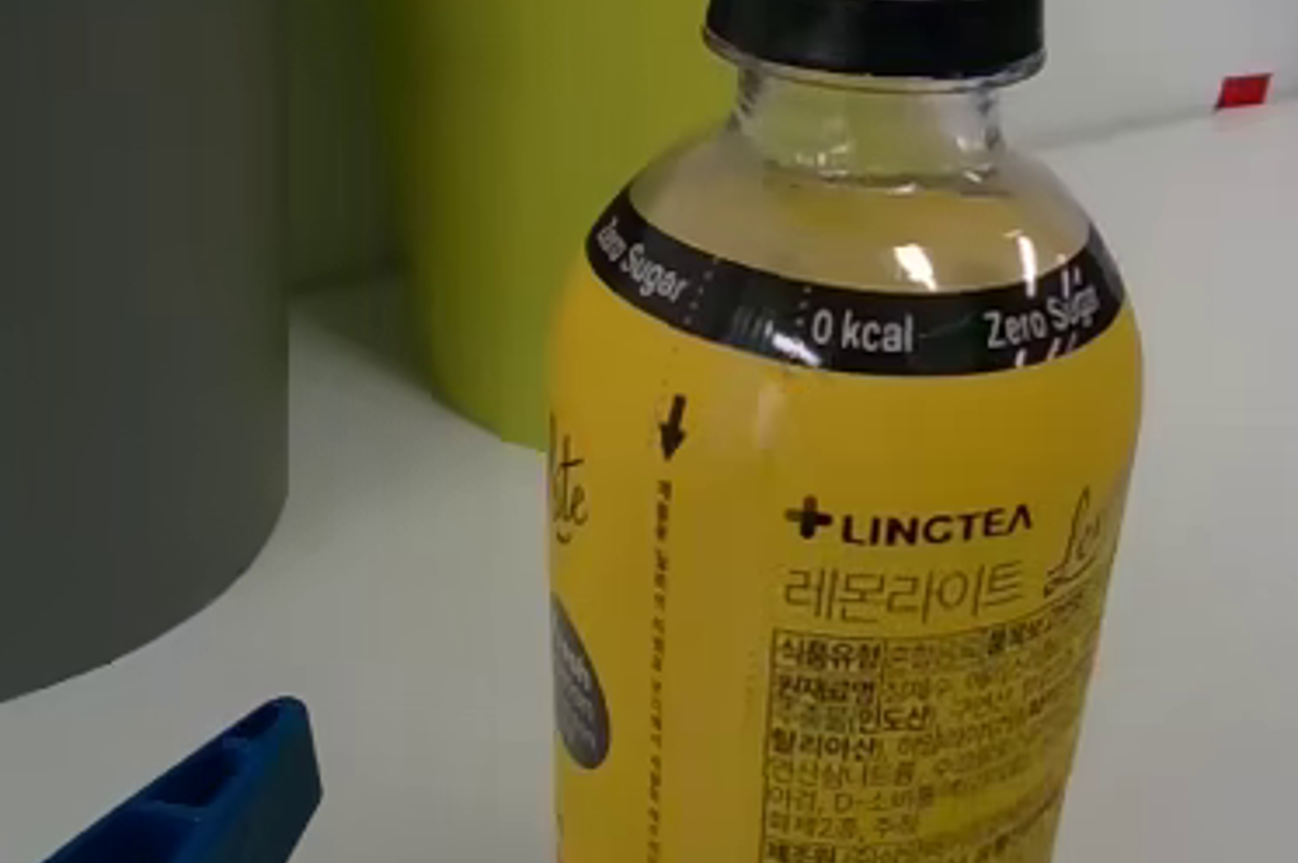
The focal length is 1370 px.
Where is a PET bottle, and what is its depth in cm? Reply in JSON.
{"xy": [847, 680], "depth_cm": 12.7}
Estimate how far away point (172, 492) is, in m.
0.308
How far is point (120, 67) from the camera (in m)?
0.257
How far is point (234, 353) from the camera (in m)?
0.316
